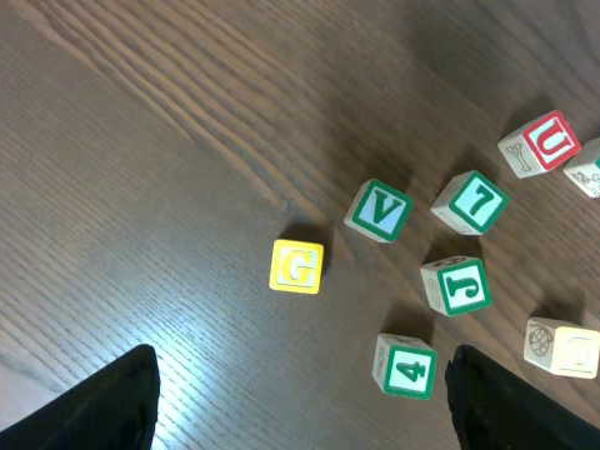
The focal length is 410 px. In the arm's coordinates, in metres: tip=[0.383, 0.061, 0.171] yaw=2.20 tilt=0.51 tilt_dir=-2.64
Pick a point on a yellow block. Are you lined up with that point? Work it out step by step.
Yellow block: at (295, 269)
Where the gripper would land: (279, 294)
Error right in the image ≈ 0.010 m
Error up in the image ≈ 0.015 m
Image right, in the arm's axes = (cos(yaw), sin(yaw)) = (cos(2.20), sin(2.20)) = (-0.589, 0.808)
Image up, in the arm's axes = (-sin(yaw), cos(yaw)) = (-0.808, -0.589)
Move = error right × image right + error up × image up = 0.010 × (-0.589, 0.808) + 0.015 × (-0.808, -0.589) = (-0.018, -0.001) m
New position = tip + move = (0.383, 0.061) + (-0.018, -0.001) = (0.365, 0.060) m
Distance to move = √((-0.018)² + (-0.001)²) = 0.018 m
Lined up (within 0.02 m)? 0.018 < 0.02, so yes
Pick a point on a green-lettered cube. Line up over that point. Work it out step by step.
Green-lettered cube: at (404, 364)
Where the gripper would land: (279, 294)
Error right in the image ≈ 0.077 m
Error up in the image ≈ -0.042 m
Image right, in the arm's axes = (cos(yaw), sin(yaw)) = (cos(2.20), sin(2.20)) = (-0.589, 0.808)
Image up, in the arm's axes = (-sin(yaw), cos(yaw)) = (-0.808, -0.589)
Move = error right × image right + error up × image up = 0.077 × (-0.589, 0.808) + (-0.042) × (-0.808, -0.589) = (-0.011, 0.087) m
New position = tip + move = (0.383, 0.061) + (-0.011, 0.087) = (0.372, 0.148) m
Distance to move = √((-0.011)² + 0.087²) = 0.088 m
Lined up to begin with (within 0.02 m)? 0.088 ≥ 0.02, so no
